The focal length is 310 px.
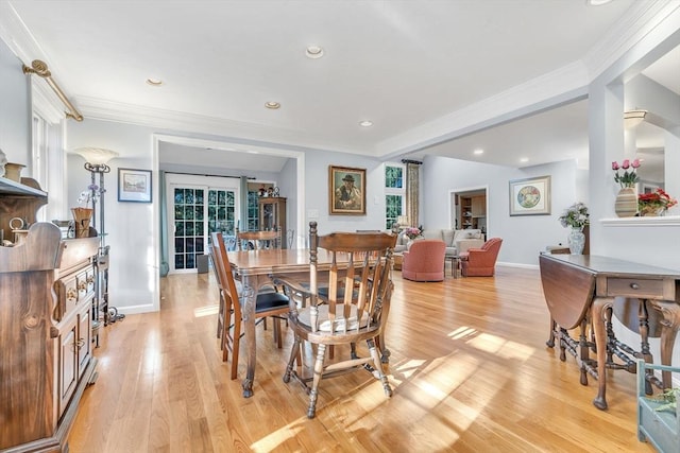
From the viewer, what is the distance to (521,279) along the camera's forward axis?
18.0ft

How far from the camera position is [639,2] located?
1890 millimetres

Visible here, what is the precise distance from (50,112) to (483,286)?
572 cm

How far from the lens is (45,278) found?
1119 millimetres

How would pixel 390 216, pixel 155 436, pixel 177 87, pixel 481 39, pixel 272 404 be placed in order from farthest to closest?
pixel 390 216 → pixel 177 87 → pixel 481 39 → pixel 272 404 → pixel 155 436

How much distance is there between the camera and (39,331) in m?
1.12

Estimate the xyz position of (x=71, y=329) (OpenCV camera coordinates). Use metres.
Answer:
(-1.24, 0.47, 1.41)

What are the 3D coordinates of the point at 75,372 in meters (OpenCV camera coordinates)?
(-1.30, 0.72, 1.51)

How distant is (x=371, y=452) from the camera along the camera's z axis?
4.23 feet

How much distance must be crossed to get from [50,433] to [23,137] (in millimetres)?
2040

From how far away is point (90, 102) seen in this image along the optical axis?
326 centimetres

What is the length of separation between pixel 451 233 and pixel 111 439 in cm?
749

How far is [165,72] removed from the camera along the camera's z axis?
274 cm

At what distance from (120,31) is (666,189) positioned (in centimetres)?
509

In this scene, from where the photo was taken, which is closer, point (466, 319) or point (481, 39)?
point (481, 39)

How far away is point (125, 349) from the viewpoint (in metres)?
2.40

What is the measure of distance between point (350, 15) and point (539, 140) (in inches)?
173

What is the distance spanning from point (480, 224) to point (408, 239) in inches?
156

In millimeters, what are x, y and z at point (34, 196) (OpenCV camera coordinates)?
(-1726, -168, 1730)

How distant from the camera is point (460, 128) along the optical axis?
3.75 metres

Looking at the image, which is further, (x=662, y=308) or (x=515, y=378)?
(x=515, y=378)

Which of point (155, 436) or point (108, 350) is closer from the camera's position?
point (155, 436)

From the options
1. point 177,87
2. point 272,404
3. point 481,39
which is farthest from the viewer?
point 177,87
